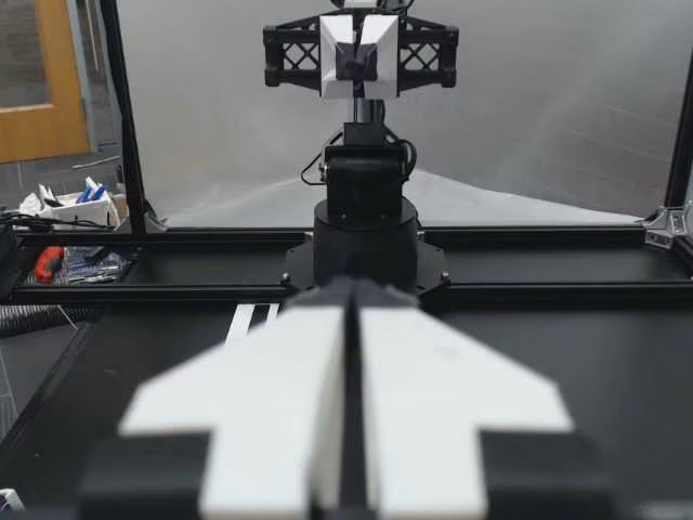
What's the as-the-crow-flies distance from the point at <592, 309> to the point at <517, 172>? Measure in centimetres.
43.6

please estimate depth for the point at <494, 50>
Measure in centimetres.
103.4

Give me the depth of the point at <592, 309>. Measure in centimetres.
74.8

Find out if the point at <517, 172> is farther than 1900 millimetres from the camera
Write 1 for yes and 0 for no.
0

